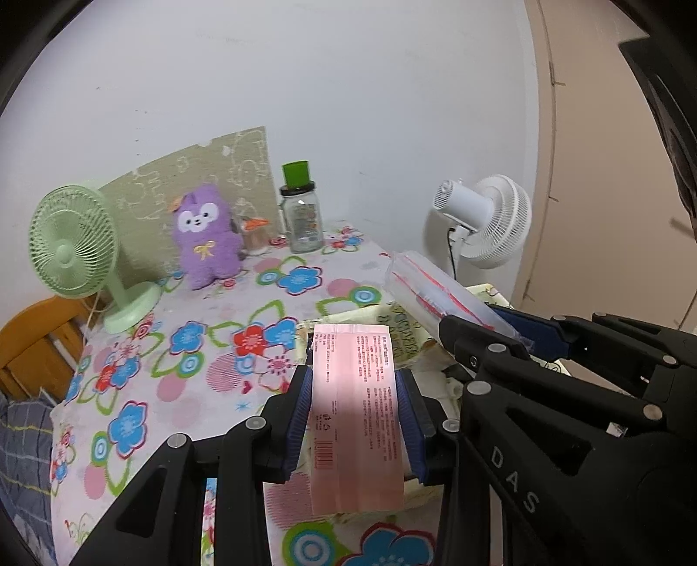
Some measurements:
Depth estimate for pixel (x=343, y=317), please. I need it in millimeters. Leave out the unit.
229
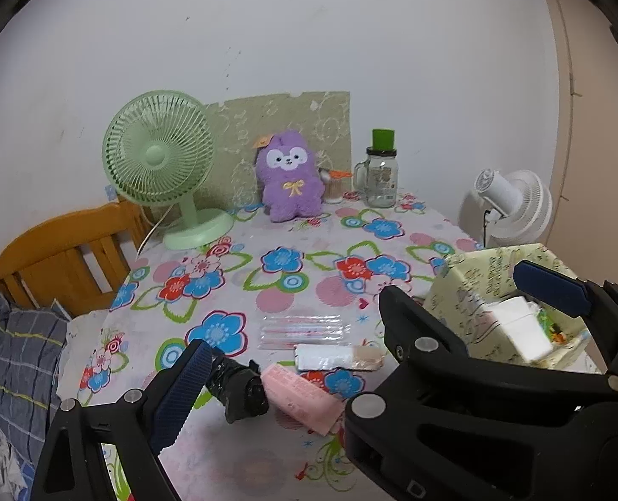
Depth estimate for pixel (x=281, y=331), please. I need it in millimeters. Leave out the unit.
303
